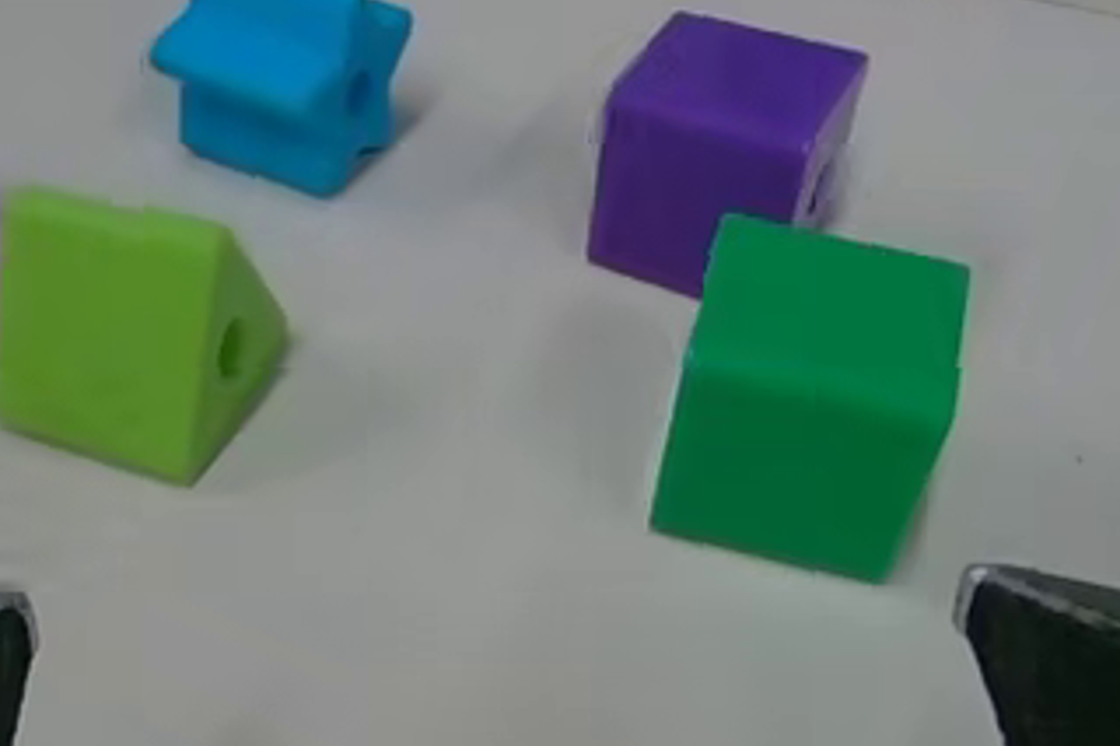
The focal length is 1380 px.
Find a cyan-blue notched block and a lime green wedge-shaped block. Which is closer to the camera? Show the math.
Cyan-blue notched block: at (285, 64), depth ≈ 20.3 cm
Lime green wedge-shaped block: at (127, 330), depth ≈ 16.9 cm
Comparison: 16.9 < 20.3
Closer to the camera: lime green wedge-shaped block
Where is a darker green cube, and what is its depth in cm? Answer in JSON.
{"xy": [813, 390], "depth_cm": 14.9}
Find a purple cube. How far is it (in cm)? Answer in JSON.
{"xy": [733, 138], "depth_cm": 18.2}
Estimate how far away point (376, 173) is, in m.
0.230
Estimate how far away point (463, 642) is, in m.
0.160
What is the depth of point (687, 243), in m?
0.198
